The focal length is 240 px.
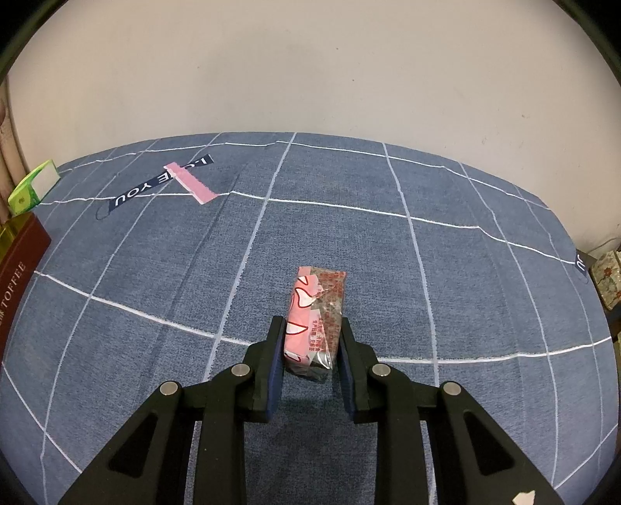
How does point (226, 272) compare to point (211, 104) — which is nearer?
point (226, 272)

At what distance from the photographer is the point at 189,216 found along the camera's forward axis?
188 millimetres

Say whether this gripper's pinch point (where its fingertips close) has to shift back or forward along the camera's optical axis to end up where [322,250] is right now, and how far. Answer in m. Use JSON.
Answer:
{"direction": "forward", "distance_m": 0.040}

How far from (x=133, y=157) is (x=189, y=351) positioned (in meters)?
0.358

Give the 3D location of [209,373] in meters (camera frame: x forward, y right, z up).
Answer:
(0.111, -0.054, -0.058)

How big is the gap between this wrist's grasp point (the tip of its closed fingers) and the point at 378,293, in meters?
0.050

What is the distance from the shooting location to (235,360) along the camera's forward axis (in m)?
0.117

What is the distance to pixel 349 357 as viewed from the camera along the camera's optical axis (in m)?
0.084

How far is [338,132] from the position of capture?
0.308 m

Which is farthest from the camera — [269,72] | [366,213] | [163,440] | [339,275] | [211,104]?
[211,104]

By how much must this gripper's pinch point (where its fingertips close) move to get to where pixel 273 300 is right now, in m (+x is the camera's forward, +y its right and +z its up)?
(0.013, -0.023, 0.015)

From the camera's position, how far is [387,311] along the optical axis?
0.140 meters

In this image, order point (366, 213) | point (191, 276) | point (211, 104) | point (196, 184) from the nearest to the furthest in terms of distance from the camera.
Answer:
point (191, 276) → point (366, 213) → point (196, 184) → point (211, 104)

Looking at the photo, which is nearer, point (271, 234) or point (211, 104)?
point (271, 234)

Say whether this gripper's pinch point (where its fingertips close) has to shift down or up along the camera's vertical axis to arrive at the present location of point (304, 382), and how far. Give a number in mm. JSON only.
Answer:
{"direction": "down", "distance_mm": 24}

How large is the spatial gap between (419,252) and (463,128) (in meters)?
0.257

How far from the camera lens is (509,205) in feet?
0.793

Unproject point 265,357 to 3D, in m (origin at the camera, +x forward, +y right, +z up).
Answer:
(0.081, -0.016, -0.034)

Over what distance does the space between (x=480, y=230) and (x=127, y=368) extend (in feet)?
1.032

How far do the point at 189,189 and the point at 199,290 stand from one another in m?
0.129

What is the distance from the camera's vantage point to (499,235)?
0.641ft

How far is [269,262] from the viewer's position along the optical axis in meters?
0.160

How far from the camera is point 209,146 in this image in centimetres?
28.5

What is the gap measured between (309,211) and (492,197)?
0.852 ft

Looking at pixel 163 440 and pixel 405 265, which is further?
pixel 405 265

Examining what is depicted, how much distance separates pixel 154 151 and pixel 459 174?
461 millimetres

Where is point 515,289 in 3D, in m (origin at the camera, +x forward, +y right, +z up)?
(0.152, 0.181, -0.022)
